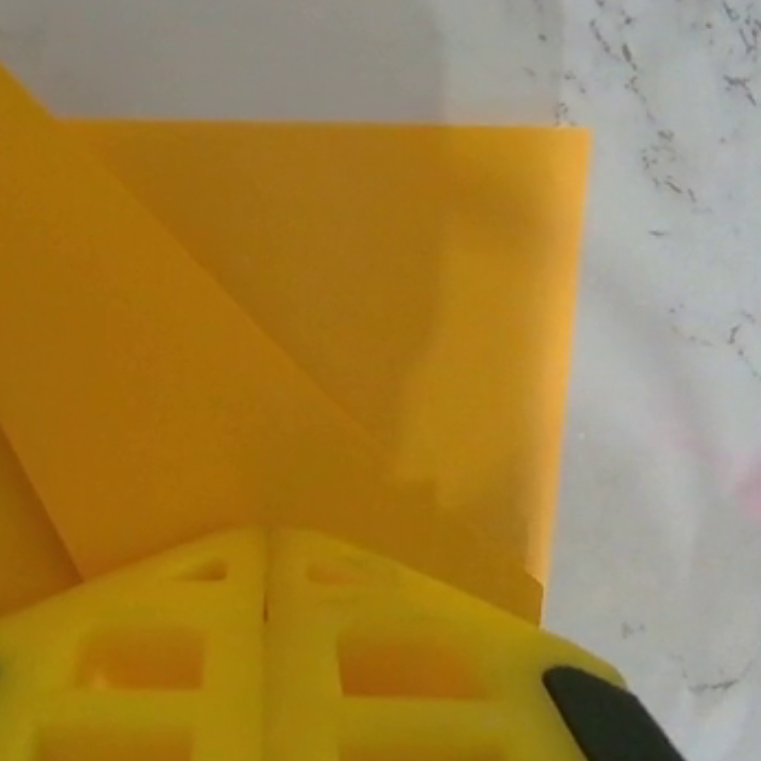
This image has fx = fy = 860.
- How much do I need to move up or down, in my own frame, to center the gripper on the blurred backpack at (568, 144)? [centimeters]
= not in this picture
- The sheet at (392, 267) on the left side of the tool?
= no
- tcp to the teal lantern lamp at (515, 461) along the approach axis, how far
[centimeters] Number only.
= not in view
